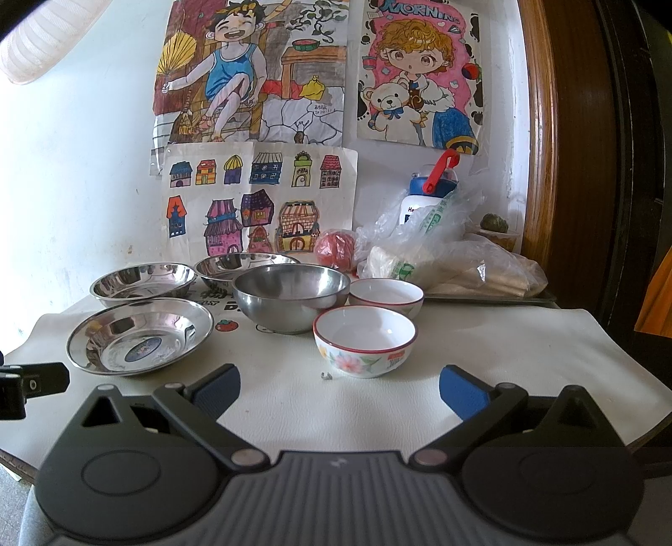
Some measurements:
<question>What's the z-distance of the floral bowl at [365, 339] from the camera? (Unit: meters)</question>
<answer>0.281 meters</answer>
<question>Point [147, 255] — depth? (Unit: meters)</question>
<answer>0.541 meters</answer>
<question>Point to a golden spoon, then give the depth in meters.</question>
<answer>No golden spoon in view</answer>
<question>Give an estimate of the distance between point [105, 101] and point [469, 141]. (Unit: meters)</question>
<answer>0.765 meters</answer>
